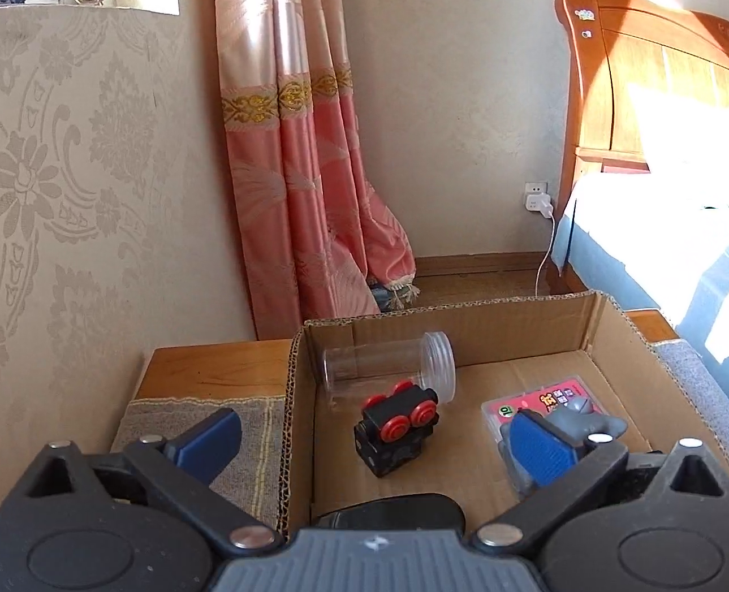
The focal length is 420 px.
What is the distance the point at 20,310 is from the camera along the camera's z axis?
0.717 ft

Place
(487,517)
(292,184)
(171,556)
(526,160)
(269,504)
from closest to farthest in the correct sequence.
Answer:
(171,556) < (487,517) < (269,504) < (292,184) < (526,160)

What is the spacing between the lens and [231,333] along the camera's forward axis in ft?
2.40

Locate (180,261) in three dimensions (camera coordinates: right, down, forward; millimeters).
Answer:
(-247, -48, 529)

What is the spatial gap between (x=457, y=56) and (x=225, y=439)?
4.310 feet

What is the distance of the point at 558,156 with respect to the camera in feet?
4.28

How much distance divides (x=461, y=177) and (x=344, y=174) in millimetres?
555

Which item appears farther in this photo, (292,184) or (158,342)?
(292,184)

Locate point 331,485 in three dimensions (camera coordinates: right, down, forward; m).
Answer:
(-0.022, 0.123, 0.254)

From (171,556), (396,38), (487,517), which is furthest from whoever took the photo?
(396,38)

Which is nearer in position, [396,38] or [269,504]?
[269,504]

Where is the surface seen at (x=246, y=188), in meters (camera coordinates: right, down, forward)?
(-0.215, -0.197, 0.731)

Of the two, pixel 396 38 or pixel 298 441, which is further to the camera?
pixel 396 38

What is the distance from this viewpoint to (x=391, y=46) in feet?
3.61

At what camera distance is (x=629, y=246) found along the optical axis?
0.90 metres

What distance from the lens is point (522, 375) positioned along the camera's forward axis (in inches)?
12.88

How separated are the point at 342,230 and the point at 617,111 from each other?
911mm

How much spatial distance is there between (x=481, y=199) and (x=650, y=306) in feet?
2.35

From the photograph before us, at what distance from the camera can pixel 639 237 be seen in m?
0.86

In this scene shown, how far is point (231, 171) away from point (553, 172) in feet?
3.67

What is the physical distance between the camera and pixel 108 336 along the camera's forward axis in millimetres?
340

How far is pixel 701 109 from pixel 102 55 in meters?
1.60

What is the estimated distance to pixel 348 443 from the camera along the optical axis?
28.4 cm
